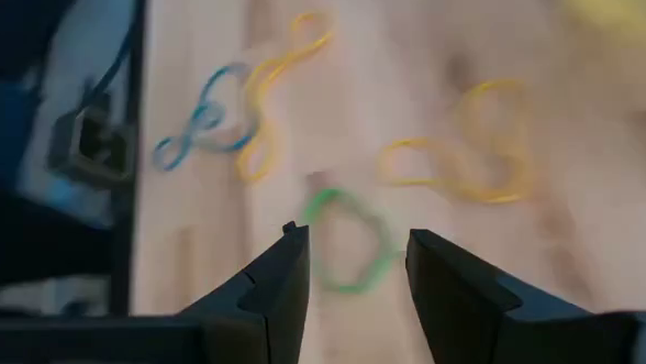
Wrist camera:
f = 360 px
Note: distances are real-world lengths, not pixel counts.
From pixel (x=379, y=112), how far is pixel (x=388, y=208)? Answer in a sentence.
Measured in 3D, the distance from pixel (x=379, y=112) to pixel (x=388, y=208) is 66 millimeters.

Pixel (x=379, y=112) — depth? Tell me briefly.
Measured from the camera, pixel (x=379, y=112) is 237 millimeters away.

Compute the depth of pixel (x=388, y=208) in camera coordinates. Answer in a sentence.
The distance between the camera and pixel (x=388, y=208) comes out to 213 millimeters.

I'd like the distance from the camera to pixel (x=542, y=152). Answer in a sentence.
The estimated depth of pixel (x=542, y=152) from the camera is 196 millimeters.

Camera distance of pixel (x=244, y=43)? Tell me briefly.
The depth of pixel (x=244, y=43) is 300 millimeters.

